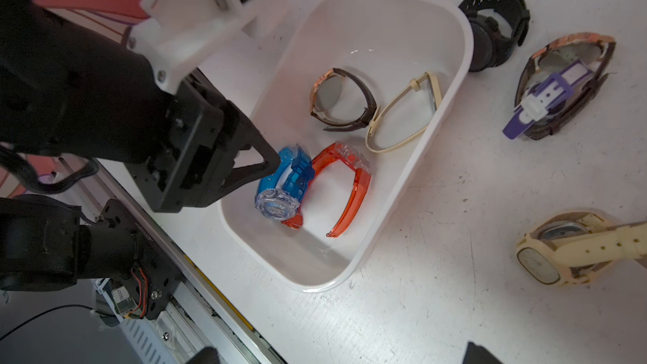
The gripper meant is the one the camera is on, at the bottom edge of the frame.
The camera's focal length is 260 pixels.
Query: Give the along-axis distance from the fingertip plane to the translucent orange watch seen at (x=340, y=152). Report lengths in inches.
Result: 7.6
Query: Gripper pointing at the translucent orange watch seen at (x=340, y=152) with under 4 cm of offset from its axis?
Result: Yes.
